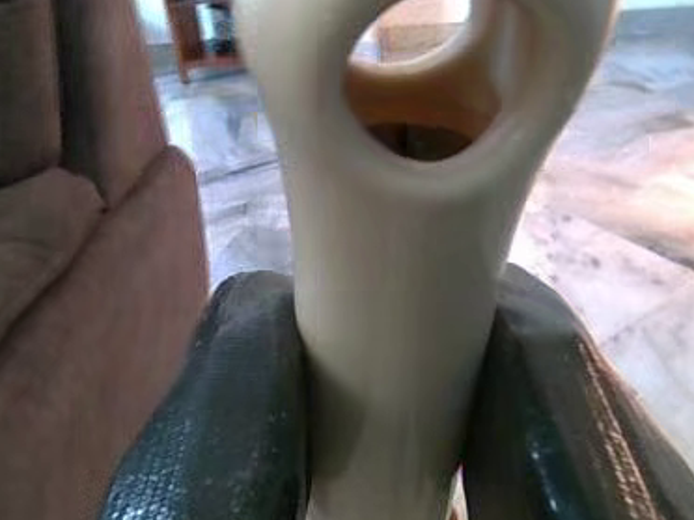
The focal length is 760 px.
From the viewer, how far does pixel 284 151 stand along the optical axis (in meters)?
0.07

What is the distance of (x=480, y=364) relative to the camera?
3.14 inches

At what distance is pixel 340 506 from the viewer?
94mm

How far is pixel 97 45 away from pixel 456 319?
88.4 cm

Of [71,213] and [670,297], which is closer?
[71,213]

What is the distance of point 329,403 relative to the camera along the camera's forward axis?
0.268 ft

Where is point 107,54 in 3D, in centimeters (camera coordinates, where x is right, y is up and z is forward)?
(-28.0, 24.0, 87.5)

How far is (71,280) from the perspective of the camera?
0.81m

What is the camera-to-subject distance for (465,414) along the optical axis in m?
0.09

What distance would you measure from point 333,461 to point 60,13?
877mm

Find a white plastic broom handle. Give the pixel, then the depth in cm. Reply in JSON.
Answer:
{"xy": [402, 187], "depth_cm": 6.3}

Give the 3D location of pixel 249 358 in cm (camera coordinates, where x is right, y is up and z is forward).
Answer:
(-0.9, -0.9, 7.3)

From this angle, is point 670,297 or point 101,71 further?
point 670,297

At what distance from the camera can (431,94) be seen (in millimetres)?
75

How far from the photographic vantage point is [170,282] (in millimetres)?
985

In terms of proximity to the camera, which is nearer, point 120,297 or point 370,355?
point 370,355

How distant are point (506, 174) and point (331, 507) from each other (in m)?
0.05

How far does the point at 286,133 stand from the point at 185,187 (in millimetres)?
985
